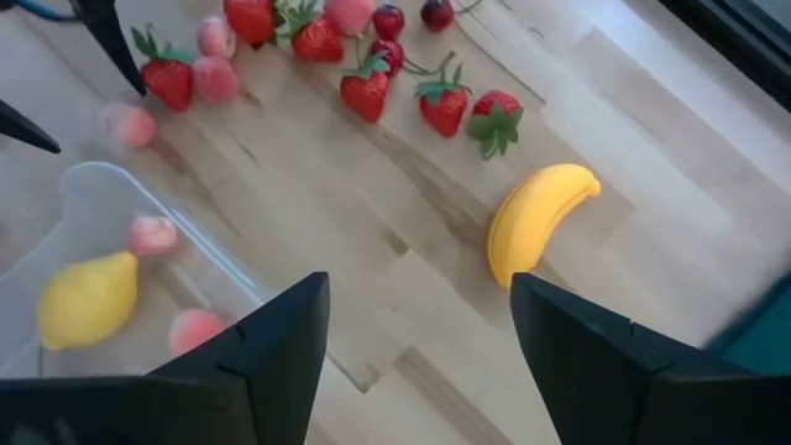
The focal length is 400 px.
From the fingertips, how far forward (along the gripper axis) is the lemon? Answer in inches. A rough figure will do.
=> 4
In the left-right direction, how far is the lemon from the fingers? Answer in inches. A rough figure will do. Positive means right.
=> -7
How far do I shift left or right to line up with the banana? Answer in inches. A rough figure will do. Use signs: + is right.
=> +3
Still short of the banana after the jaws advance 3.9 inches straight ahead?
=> yes
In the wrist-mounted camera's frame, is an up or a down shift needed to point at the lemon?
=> down
